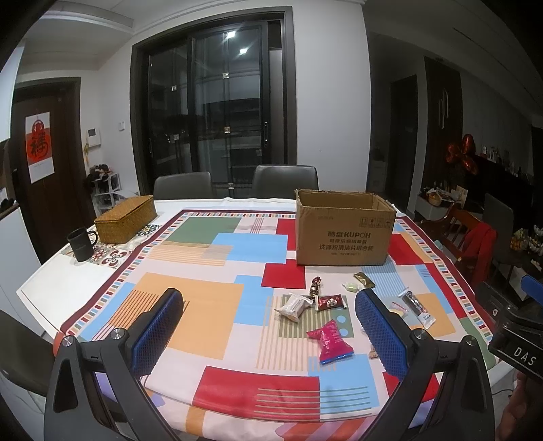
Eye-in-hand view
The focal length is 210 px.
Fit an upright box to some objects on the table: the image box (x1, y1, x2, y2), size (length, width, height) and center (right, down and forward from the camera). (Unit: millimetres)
red snack packet: [306, 320, 354, 365], [68, 54, 29], [94, 192, 281] mm
white candy wrapper: [275, 293, 313, 322], [61, 40, 25], [44, 160, 358] mm
red snack packet: [315, 294, 347, 311], [57, 19, 18], [114, 158, 367] mm

